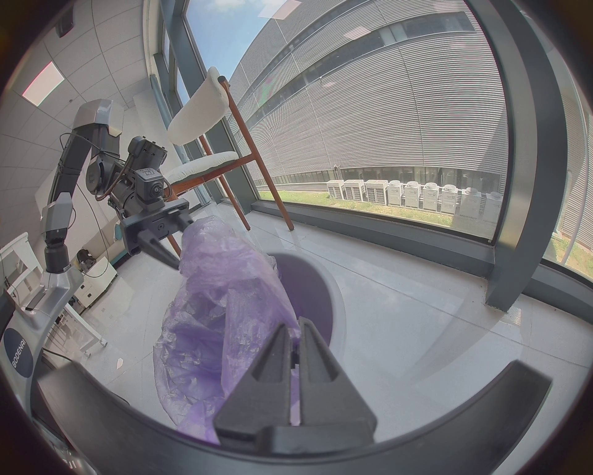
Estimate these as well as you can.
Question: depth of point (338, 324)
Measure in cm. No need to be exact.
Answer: About 12 centimetres.

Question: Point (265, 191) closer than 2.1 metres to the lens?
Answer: Yep.

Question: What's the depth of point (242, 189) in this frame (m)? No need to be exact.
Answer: About 1.18 metres.

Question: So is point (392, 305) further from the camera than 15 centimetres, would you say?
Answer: Yep.

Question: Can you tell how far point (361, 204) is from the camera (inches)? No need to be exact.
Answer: About 23 inches.

